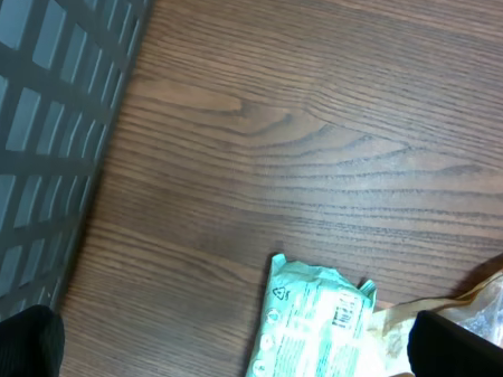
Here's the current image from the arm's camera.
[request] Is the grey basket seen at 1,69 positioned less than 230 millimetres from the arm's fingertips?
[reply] yes
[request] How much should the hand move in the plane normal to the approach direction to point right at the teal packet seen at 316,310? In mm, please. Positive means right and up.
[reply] [62, -112]
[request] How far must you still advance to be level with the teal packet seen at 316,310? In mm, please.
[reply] 126
